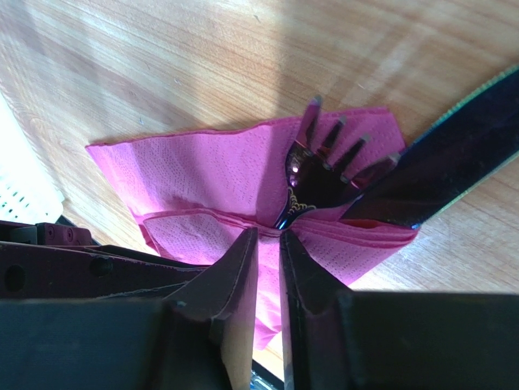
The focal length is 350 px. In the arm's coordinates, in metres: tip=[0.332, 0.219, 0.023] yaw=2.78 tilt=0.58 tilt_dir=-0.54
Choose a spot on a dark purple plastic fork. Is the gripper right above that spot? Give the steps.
Dark purple plastic fork: pixel (317, 167)
Spot straight below the gripper: (274, 224)
Error right in the image ≈ 0.017 m
Error up in the image ≈ 0.042 m
Image right, in the arm's axes = (cos(yaw), sin(yaw)) = (cos(2.78), sin(2.78)) = (-0.935, 0.354)
Image up, in the arm's axes = (-sin(yaw), cos(yaw)) = (-0.354, -0.935)
Move = error right × image right + error up × image up = 0.017 × (-0.935, 0.354) + 0.042 × (-0.354, -0.935) = (-0.031, -0.033) m
New position = tip + move = (0.332, 0.219) + (-0.031, -0.033) = (0.301, 0.186) m
Length of the move = √((-0.031)² + (-0.033)²) = 0.045 m
Lined up (within 0.02 m)? 0.045 ≥ 0.02, so no
